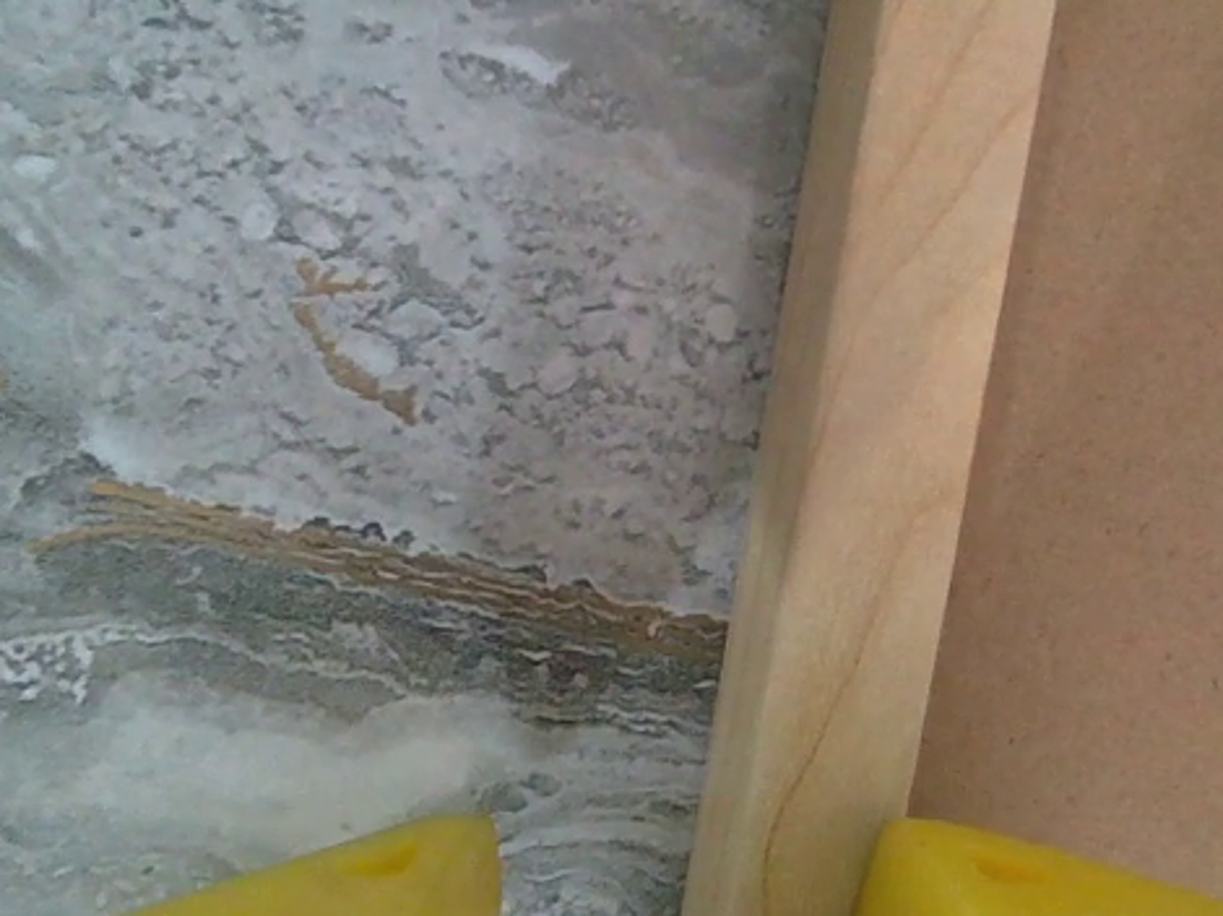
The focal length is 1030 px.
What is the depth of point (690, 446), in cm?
9.8
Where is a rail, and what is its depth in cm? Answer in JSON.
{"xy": [878, 381], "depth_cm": 8.7}
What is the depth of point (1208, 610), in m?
0.110
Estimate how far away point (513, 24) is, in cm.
9.0
